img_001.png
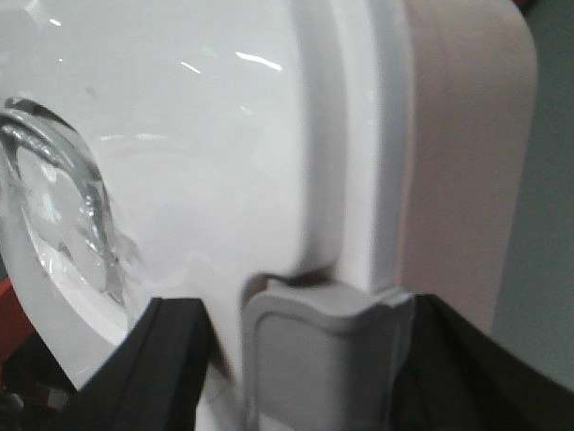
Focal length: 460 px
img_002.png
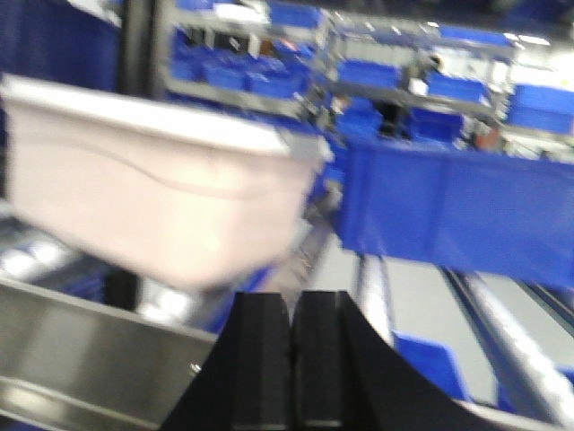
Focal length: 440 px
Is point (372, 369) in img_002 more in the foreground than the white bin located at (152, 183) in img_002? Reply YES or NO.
YES

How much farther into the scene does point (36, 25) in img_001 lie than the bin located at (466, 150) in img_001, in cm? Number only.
3.4

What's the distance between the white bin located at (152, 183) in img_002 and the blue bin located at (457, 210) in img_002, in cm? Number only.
43.5

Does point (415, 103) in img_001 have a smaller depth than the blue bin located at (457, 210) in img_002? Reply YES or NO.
YES

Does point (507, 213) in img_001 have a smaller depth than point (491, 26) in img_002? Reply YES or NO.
YES

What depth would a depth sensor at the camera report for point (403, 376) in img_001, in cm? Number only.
9.0

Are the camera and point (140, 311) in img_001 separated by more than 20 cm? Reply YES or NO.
NO

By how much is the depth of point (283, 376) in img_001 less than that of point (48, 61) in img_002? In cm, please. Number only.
72.8

